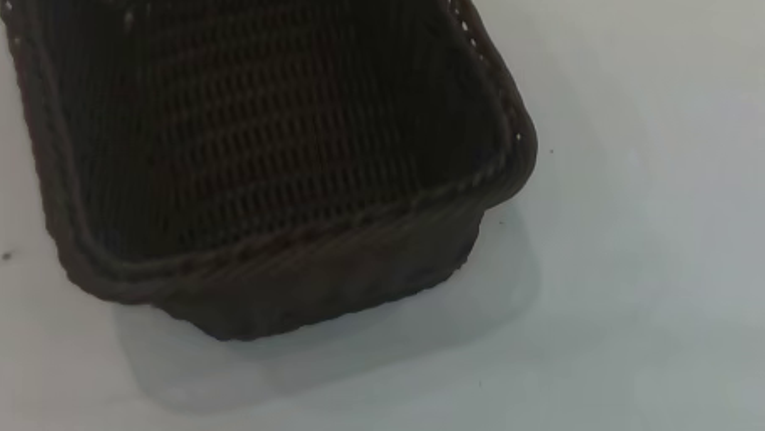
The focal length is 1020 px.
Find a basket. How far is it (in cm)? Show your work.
Position in the image: (508, 135)
Endpoints: (32, 148), (537, 148)
Span in the image = 537 - 32 = 505 px
True span ≈ 19.7 cm
Depth = focal length × true span / span in the image = 1020 × 19.7 / 505 = 39.8 cm
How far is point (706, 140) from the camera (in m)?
0.583
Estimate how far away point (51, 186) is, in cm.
39.1
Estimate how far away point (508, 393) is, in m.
0.492
